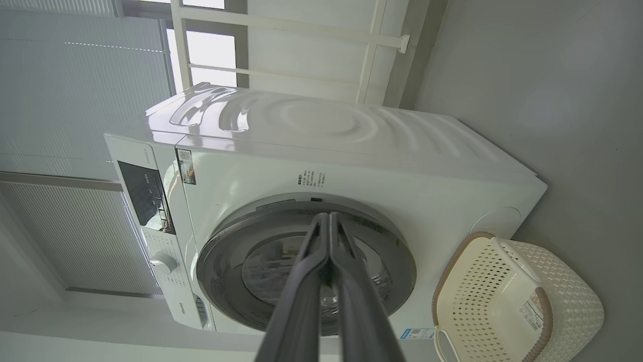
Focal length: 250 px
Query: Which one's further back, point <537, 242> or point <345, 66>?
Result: point <345, 66>
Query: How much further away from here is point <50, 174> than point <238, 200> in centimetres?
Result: around 96 cm
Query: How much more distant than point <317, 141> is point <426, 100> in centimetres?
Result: around 53 cm
